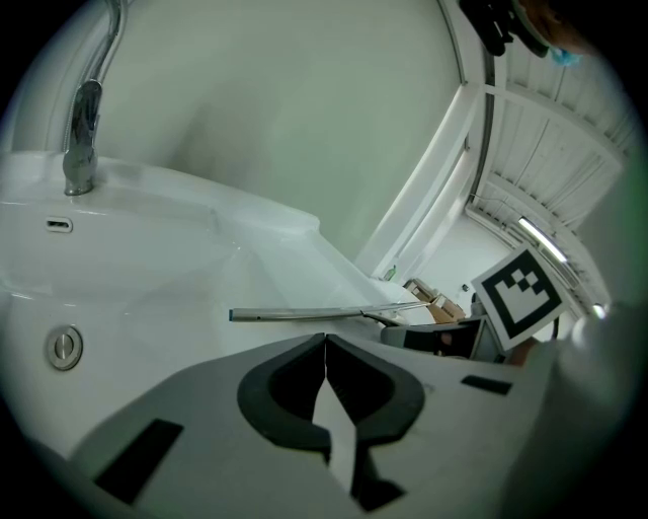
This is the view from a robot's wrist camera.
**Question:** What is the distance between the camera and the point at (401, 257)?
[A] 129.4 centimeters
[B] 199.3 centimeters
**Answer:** [B]

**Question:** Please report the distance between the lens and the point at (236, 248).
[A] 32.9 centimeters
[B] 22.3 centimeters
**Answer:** [B]

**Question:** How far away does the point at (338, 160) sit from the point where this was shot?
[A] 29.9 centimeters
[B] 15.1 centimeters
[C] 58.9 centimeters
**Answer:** [C]

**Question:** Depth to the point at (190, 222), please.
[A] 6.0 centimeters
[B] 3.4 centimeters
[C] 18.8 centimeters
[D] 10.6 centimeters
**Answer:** [C]

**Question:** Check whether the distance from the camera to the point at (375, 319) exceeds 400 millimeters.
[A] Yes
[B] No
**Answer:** [B]

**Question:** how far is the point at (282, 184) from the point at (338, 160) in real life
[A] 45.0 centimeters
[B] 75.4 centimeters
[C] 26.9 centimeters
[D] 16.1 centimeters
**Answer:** [C]

